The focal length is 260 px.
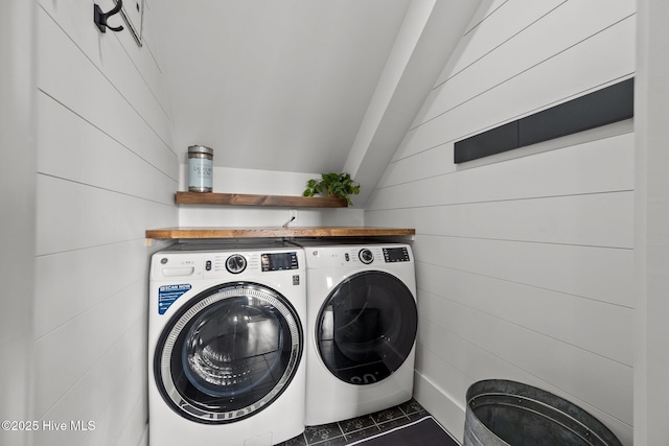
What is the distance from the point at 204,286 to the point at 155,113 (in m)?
0.88

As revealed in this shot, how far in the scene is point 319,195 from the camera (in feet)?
7.12

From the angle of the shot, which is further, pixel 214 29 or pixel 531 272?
pixel 214 29

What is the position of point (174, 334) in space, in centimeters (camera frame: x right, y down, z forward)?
(-67, 47, 108)

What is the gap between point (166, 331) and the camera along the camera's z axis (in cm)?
107

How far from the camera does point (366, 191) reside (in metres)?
2.13

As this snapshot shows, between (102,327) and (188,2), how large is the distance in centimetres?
138

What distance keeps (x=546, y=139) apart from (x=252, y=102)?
1500 millimetres

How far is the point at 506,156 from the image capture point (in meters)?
1.06

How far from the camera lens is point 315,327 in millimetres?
1292

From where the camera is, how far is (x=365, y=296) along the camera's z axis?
4.62 ft

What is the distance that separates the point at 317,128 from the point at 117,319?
1.50m

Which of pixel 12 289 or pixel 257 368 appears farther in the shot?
pixel 257 368

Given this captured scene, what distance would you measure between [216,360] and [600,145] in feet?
5.43

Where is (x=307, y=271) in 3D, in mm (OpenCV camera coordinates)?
(-136, 245, 1323)

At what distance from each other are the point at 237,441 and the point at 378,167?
5.74ft

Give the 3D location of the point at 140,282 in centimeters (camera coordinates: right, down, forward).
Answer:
(-81, 25, 108)

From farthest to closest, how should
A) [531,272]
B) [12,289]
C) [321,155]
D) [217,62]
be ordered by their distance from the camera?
[321,155] > [217,62] > [531,272] > [12,289]

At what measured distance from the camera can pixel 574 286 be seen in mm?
841

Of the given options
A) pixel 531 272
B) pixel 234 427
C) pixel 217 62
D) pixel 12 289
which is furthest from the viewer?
pixel 217 62

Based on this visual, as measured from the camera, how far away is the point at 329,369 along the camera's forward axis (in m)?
1.32

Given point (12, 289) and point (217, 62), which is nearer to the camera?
point (12, 289)

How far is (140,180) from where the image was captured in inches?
41.8
